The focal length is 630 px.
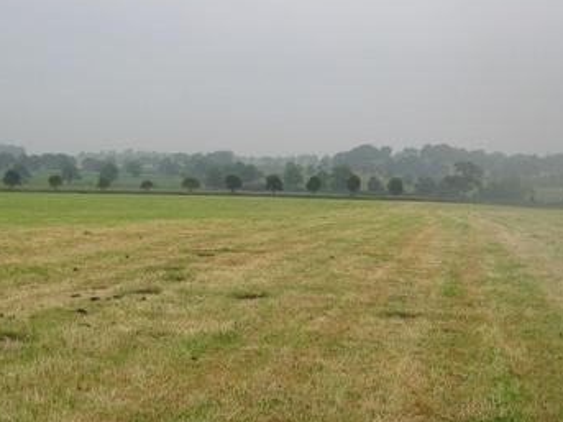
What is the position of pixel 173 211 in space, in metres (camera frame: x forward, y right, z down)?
(57.25, -10.00, 0.07)

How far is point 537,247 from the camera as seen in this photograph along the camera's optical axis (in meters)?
26.0

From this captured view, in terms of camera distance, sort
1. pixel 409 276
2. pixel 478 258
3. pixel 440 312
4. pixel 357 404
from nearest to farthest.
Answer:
1. pixel 357 404
2. pixel 440 312
3. pixel 409 276
4. pixel 478 258

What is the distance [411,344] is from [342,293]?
3.93 m

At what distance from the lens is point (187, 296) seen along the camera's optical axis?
455 inches

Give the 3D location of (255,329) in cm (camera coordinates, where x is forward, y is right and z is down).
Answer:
(912, -39, 175)

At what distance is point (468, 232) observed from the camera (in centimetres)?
3432

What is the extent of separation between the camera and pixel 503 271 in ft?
57.3

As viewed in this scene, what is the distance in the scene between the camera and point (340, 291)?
1285 cm

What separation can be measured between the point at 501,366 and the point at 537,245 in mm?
20629

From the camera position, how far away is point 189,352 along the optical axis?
772cm

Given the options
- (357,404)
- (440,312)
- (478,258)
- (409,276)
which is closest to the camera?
(357,404)

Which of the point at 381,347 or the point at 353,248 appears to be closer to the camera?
the point at 381,347

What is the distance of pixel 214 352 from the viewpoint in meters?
7.80

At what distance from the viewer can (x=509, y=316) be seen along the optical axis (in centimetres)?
1117

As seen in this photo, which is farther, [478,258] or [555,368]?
[478,258]

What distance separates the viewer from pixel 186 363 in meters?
7.24

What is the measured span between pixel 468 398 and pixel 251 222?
30.8m

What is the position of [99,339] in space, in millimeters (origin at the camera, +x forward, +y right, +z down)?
(8126, -2446, 1720)

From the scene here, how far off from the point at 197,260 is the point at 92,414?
1166 centimetres

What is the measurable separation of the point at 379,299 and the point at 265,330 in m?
3.84

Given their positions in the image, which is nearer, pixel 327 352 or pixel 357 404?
pixel 357 404

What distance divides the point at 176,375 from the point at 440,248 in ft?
60.5
